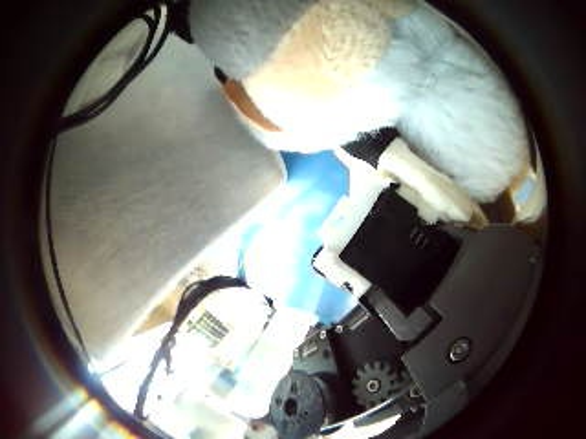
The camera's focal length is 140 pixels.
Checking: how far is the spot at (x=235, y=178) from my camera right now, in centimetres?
7.0 cm
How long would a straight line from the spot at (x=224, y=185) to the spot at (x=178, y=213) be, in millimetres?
26 mm
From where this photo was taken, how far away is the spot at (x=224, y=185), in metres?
0.064 m
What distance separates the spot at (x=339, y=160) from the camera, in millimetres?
84 mm
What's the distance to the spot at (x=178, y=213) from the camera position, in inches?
1.8 in
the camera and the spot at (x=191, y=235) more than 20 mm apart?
yes
